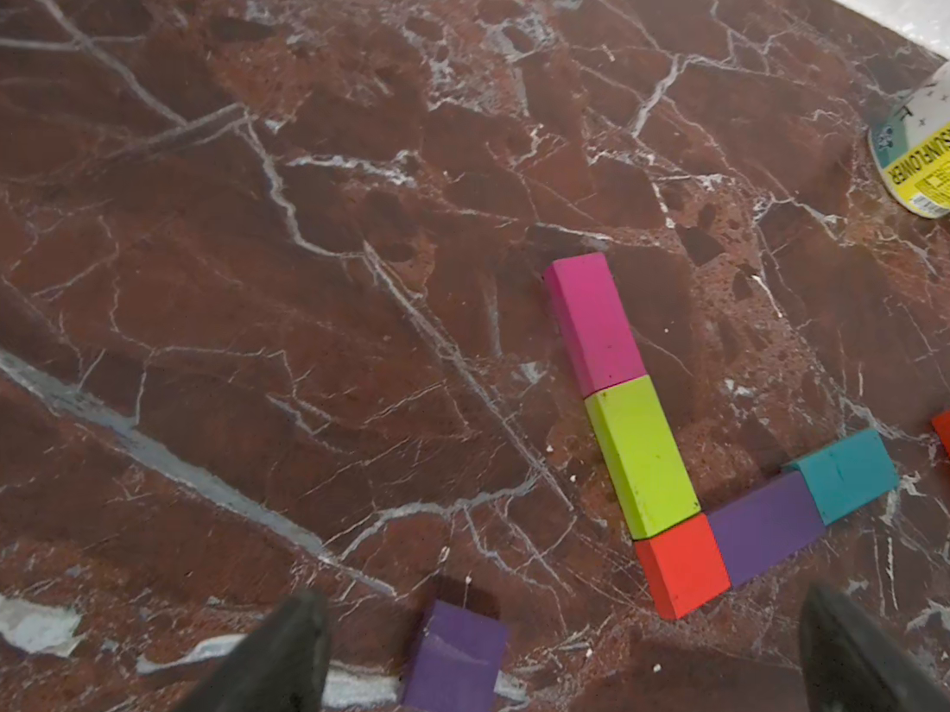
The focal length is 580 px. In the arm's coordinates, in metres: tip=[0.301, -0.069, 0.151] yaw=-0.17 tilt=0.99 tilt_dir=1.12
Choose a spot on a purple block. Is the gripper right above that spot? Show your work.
Purple block: pixel (460, 644)
Spot straight below the gripper: (415, 608)
Error right in the image ≈ 0.014 m
Error up in the image ≈ -0.010 m
Image right, in the arm's axes = (cos(yaw), sin(yaw)) = (cos(-0.17), sin(-0.17)) = (0.986, -0.169)
Image up, in the arm's axes = (-sin(yaw), cos(yaw)) = (0.169, 0.986)
Move = error right × image right + error up × image up = 0.014 × (0.986, -0.169) + (-0.010) × (0.169, 0.986) = (0.012, -0.012) m
Target = tip + move = (0.301, -0.069) + (0.012, -0.012) = (0.313, -0.081) m
Distance to move = √(0.012² + (-0.012)²) = 0.017 m
Lined up (within 0.02 m)? 0.017 < 0.02, so yes
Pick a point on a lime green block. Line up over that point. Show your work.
Lime green block: pixel (628, 417)
Spot straight below the gripper: (415, 608)
Error right in the image ≈ 0.082 m
Error up in the image ≈ 0.070 m
Image right, in the arm's axes = (cos(yaw), sin(yaw)) = (cos(-0.17), sin(-0.17)) = (0.986, -0.169)
Image up, in the arm's axes = (-sin(yaw), cos(yaw)) = (0.169, 0.986)
Move = error right × image right + error up × image up = 0.082 × (0.986, -0.169) + 0.070 × (0.169, 0.986) = (0.093, 0.055) m
Target = tip + move = (0.301, -0.069) + (0.093, 0.055) = (0.394, -0.014) m
Distance to move = √(0.093² + 0.055²) = 0.108 m
Lined up before the move (within 0.02 m)? 0.108 ≥ 0.02, so no
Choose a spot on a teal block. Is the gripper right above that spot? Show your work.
Teal block: pixel (846, 471)
Spot straight below the gripper: (415, 608)
Error right in the image ≈ 0.204 m
Error up in the image ≈ 0.056 m
Image right, in the arm's axes = (cos(yaw), sin(yaw)) = (cos(-0.17), sin(-0.17)) = (0.986, -0.169)
Image up, in the arm's axes = (-sin(yaw), cos(yaw)) = (0.169, 0.986)
Move = error right × image right + error up × image up = 0.204 × (0.986, -0.169) + 0.056 × (0.169, 0.986) = (0.211, 0.021) m
Target = tip + move = (0.301, -0.069) + (0.211, 0.021) = (0.512, -0.048) m
Distance to move = √(0.211² + 0.021²) = 0.212 m
Lined up (within 0.02 m)? 0.212 ≥ 0.02, so no
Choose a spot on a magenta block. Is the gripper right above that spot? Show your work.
Magenta block: pixel (587, 305)
Spot straight below the gripper: (415, 608)
Error right in the image ≈ 0.063 m
Error up in the image ≈ 0.116 m
Image right, in the arm's axes = (cos(yaw), sin(yaw)) = (cos(-0.17), sin(-0.17)) = (0.986, -0.169)
Image up, in the arm's axes = (-sin(yaw), cos(yaw)) = (0.169, 0.986)
Move = error right × image right + error up × image up = 0.063 × (0.986, -0.169) + 0.116 × (0.169, 0.986) = (0.082, 0.104) m
Target = tip + move = (0.301, -0.069) + (0.082, 0.104) = (0.383, 0.035) m
Distance to move = √(0.082² + 0.104²) = 0.132 m
Lined up (within 0.02 m)? 0.132 ≥ 0.02, so no
